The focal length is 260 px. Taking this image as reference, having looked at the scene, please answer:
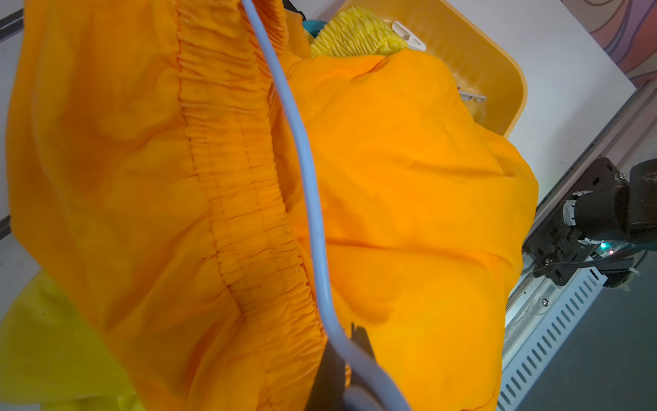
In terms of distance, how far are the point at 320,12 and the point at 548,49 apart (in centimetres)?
37.5

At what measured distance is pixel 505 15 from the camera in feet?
1.288

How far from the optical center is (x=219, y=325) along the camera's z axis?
0.418 feet

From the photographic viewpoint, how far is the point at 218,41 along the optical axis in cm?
11.6

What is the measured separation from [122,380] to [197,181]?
0.140m

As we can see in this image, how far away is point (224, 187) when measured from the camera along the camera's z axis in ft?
0.417

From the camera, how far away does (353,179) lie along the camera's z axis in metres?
0.150

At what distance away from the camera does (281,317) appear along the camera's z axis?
4.99 inches

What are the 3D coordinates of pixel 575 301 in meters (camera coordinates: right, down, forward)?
(0.339, 0.123, 0.335)

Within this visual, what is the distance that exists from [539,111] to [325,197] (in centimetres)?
42.1

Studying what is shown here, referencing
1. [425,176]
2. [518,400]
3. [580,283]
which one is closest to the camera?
[425,176]

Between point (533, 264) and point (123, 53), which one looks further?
point (533, 264)

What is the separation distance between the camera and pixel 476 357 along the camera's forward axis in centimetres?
15.3

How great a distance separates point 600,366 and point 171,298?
1.659 feet

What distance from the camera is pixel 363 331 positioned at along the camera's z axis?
86 mm

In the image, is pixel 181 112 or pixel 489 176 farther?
pixel 489 176

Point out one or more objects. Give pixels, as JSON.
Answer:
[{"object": "pale blue hanger", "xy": [302, 136]}]

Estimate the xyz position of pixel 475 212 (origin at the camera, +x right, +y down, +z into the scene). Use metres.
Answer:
(0.097, 0.004, 0.163)
